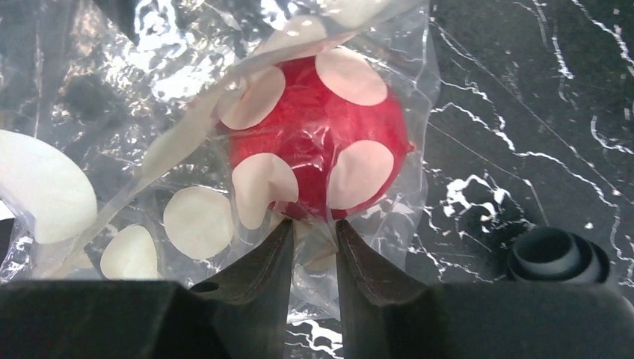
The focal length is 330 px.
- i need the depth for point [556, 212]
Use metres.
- 0.213 metres
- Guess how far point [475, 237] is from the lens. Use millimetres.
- 212 millimetres
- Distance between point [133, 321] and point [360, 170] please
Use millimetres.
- 101 millimetres
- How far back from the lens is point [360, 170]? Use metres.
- 0.125 metres
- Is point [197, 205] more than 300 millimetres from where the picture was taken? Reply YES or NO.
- NO
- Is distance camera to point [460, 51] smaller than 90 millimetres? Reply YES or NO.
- NO
